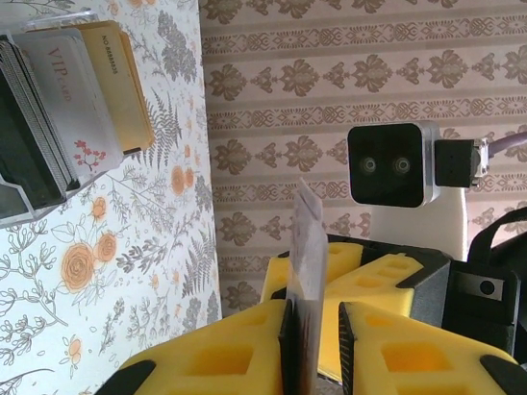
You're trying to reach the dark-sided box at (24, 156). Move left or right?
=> Left
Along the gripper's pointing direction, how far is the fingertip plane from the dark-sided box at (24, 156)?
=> Approximately 119 mm
